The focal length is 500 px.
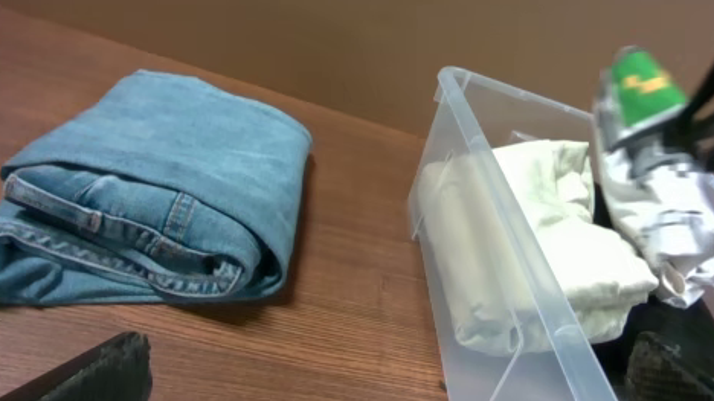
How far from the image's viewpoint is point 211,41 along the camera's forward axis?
56.8 centimetres

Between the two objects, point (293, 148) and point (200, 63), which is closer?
point (293, 148)

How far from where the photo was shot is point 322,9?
543 mm

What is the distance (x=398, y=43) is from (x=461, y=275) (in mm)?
332

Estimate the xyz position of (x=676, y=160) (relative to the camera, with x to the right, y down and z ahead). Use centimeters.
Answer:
(22.1, -2.7, 32.4)

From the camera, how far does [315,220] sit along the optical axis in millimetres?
416

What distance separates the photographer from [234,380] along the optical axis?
10.94 inches

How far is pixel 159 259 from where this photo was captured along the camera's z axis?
297 mm

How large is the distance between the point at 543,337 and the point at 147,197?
0.752ft

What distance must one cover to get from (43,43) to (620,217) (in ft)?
1.830

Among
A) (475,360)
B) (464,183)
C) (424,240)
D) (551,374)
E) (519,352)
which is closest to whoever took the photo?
(551,374)

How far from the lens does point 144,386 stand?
0.323 feet

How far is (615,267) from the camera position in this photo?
307 mm

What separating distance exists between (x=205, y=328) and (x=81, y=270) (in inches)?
3.00

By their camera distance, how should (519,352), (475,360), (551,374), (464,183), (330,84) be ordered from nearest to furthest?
(551,374)
(519,352)
(475,360)
(464,183)
(330,84)

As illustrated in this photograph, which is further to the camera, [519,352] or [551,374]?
[519,352]

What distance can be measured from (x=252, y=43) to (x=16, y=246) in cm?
35.9

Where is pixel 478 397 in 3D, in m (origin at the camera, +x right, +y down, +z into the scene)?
(0.066, 0.107, 0.268)

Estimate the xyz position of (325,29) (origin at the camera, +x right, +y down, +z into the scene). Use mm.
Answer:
(-35, -192, 555)

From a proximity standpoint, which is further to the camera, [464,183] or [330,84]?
[330,84]

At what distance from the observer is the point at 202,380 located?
27.3cm

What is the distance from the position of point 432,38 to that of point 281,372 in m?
0.409

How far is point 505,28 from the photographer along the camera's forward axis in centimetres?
54.4
